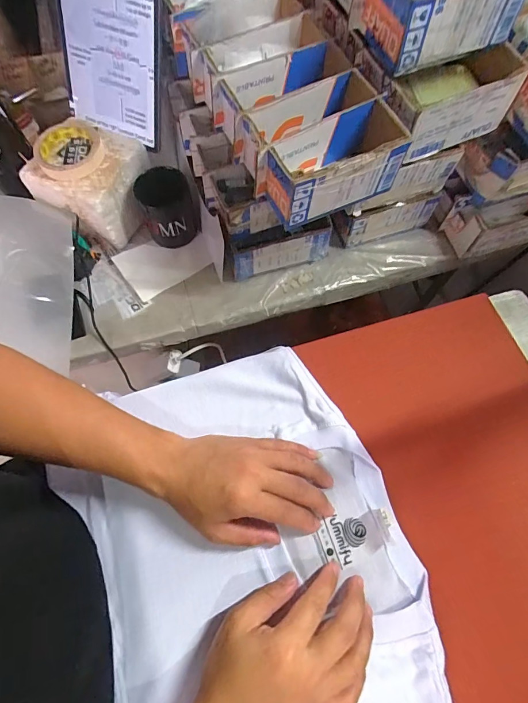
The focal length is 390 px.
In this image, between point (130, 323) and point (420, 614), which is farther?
point (130, 323)

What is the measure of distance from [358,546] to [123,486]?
0.774 feet

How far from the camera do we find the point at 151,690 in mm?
333

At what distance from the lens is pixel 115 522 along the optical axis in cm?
38.5

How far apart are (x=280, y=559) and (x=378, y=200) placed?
1.616 ft

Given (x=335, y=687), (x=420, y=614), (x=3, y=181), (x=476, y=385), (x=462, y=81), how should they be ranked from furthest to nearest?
1. (x=3, y=181)
2. (x=462, y=81)
3. (x=476, y=385)
4. (x=420, y=614)
5. (x=335, y=687)

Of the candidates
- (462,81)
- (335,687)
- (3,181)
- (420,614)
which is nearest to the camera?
(335,687)

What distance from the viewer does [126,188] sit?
59.1 cm

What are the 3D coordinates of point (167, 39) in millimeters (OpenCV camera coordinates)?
(-144, -464, 580)

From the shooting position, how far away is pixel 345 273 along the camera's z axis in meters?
0.640

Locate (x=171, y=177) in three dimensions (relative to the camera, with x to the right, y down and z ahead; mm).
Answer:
(-141, -265, 591)

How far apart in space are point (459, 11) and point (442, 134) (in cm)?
12.2

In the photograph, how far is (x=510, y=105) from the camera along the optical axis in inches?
19.83

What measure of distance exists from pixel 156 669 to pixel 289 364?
302mm

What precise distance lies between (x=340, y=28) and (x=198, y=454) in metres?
0.572

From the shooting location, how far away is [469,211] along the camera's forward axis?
61.7cm

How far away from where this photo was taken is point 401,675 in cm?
33.0

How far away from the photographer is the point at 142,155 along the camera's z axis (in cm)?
59.2

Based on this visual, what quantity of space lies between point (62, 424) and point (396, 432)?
1.068 ft

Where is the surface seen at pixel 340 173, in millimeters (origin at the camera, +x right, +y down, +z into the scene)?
(82, -190, 415)

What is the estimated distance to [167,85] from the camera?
0.599m

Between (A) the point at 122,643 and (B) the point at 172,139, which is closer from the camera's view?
(A) the point at 122,643
